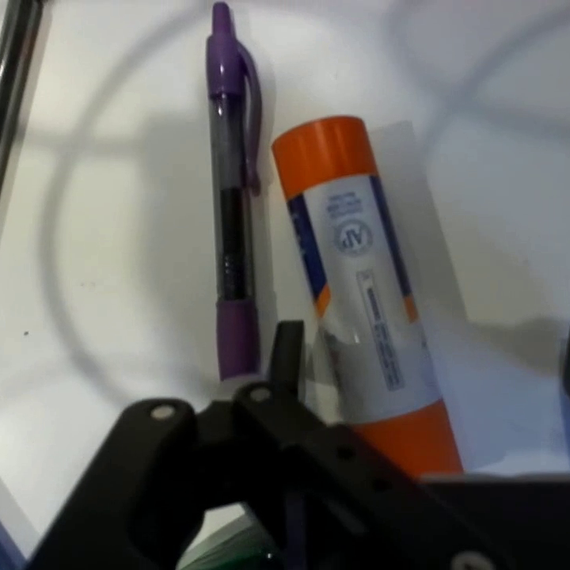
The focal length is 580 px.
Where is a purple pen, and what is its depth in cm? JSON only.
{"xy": [232, 80], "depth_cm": 17.6}
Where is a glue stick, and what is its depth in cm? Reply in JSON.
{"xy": [355, 270], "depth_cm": 14.5}
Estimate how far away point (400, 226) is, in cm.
18.3
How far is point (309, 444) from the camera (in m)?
0.096
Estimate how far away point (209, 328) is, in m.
0.183
